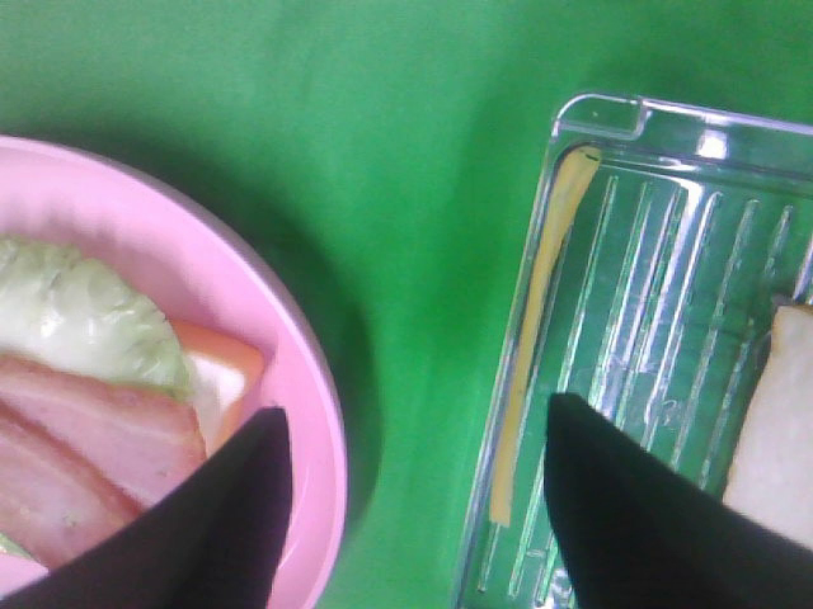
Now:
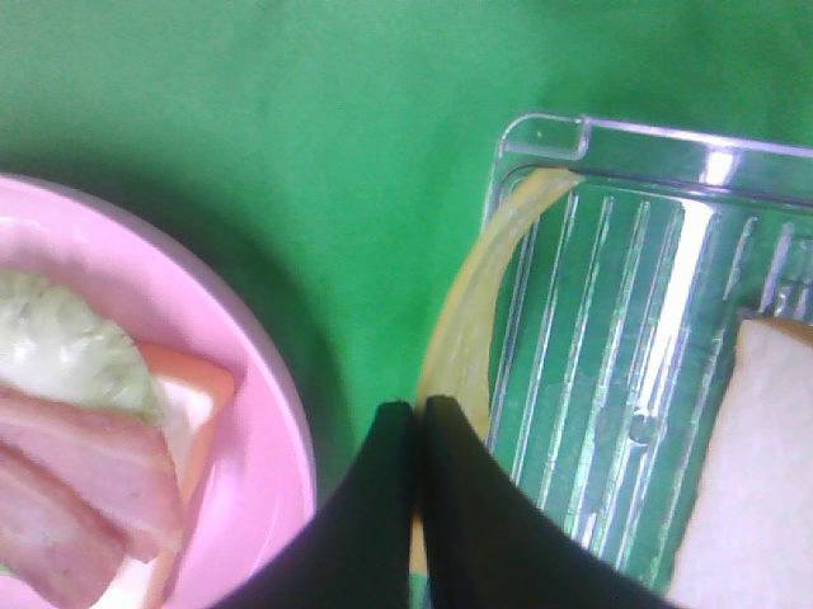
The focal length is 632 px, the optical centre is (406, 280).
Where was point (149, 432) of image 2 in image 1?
[179, 409]
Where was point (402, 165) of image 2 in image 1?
[442, 146]
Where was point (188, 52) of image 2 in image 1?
[230, 26]
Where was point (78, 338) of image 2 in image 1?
[108, 311]
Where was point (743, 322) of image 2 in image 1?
[779, 309]
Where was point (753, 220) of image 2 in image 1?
[789, 208]
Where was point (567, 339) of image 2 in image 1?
[601, 324]
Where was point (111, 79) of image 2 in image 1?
[150, 50]
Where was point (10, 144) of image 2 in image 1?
[42, 113]
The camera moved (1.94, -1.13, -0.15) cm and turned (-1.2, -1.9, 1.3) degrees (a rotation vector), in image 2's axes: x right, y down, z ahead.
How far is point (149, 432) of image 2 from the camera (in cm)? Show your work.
In image 1: (179, 409)
Lens distortion: small
Without the rotation = (179, 409) rotated by (1.2, 1.9, -1.3) degrees = (206, 399)
Shift in x = 206 - 149 = 57 px
Pixels from centre = 206 - 406 = -200 px
Depth = (focal length · move right - pixels from centre · move ahead) / shift = (632 · 1.94 - (-200) · (-0.15)) / 57 = (1226.08 - 30) / 57 = 1196.08 / 57 = 21.0 cm
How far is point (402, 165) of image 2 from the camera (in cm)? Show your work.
In image 1: (442, 146)
Lens distortion: small
Without the rotation = (442, 146) rotated by (1.2, 1.9, -1.3) degrees = (460, 131)
Shift in x = 460 - 402 = 58 px
Pixels from centre = 460 - 406 = 54 px
Depth = (focal length · move right - pixels from centre · move ahead) / shift = (632 · 1.94 - 54 · (-0.15)) / 58 = (1226.08 - (-8.1)) / 58 = 1234.18 / 58 = 21.3 cm
